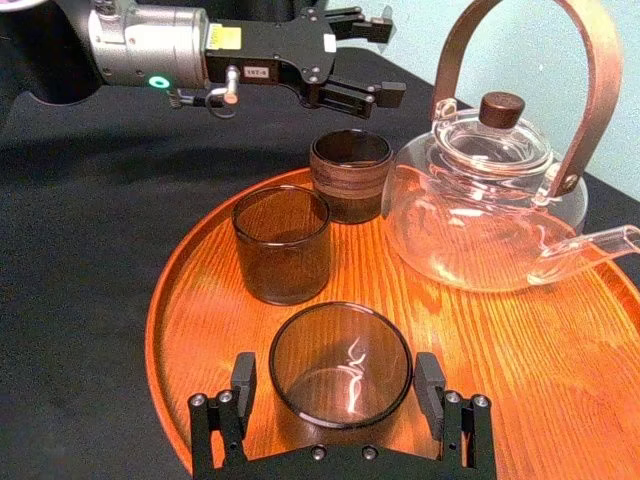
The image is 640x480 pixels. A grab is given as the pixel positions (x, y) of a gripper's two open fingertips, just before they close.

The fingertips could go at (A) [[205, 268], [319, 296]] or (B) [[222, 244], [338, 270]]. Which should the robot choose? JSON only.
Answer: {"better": "B", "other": "slips"}

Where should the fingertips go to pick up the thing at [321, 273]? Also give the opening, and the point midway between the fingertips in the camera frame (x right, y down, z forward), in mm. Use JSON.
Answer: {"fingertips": [[222, 252], [344, 239]], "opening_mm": 87, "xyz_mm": [-27, 0, 280]}

